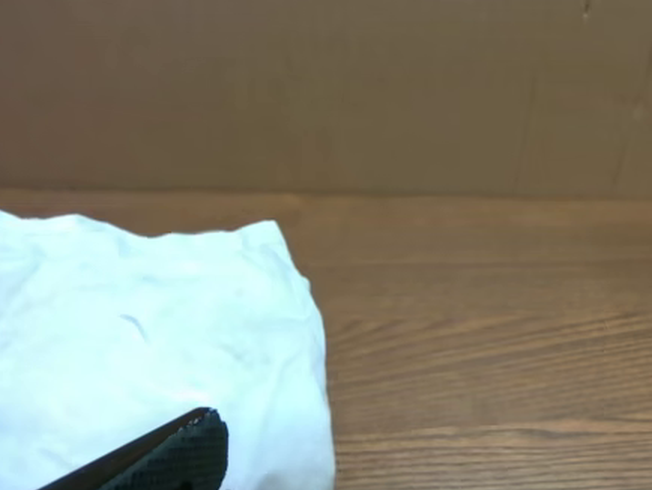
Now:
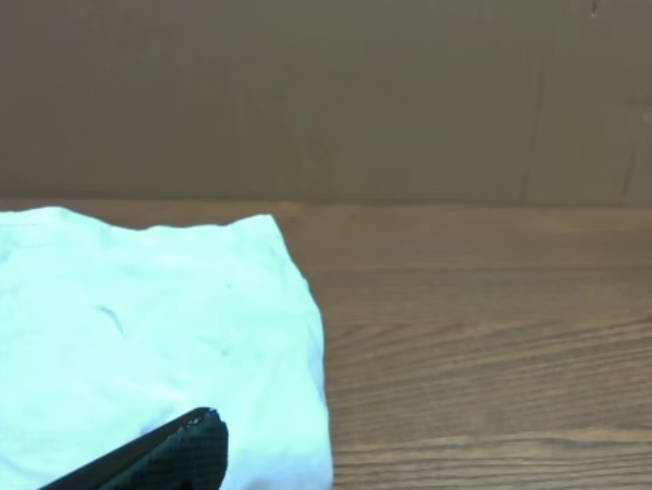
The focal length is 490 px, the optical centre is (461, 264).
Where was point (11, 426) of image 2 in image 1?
[60, 427]
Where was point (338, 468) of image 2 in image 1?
[339, 456]
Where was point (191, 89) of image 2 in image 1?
[193, 86]
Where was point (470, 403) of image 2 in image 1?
[459, 396]
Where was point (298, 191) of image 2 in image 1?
[297, 184]
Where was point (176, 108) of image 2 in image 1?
[179, 105]
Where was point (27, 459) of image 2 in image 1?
[77, 456]
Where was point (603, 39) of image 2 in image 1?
[594, 39]
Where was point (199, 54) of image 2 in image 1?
[200, 53]
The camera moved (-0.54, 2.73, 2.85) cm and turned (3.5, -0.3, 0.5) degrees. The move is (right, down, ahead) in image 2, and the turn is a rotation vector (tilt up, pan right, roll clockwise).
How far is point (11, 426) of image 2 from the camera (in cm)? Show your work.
In image 1: (60, 427)
Lens distortion: small
With the camera's turn undone = (60, 427) rotated by (-3.5, 0.3, -0.5) degrees = (57, 464)
Parallax in x = 57 - 11 = 46 px
Pixels from centre = 57 - 461 = -404 px
Depth = (focal length * move right - pixels from centre * move ahead) / parallax = (490 * (-0.54) - (-404) * 2.85) / 46 = (-264.6 - (-1151.4)) / 46 = 886.8 / 46 = 19.3 cm
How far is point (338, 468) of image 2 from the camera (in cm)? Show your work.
In image 1: (339, 456)
Lens distortion: small
With the camera's turn undone = (339, 456) rotated by (-3.5, 0.3, -0.5) degrees = (340, 492)
Parallax in y = 492 - 468 = 24 px
Pixels from centre = 492 - 264 = 228 px
Depth = (focal length * move down - pixels from centre * move ahead) / parallax = (490 * 2.73 - 228 * 2.85) / 24 = (1337.7 - 649.8) / 24 = 687.9 / 24 = 28.7 cm
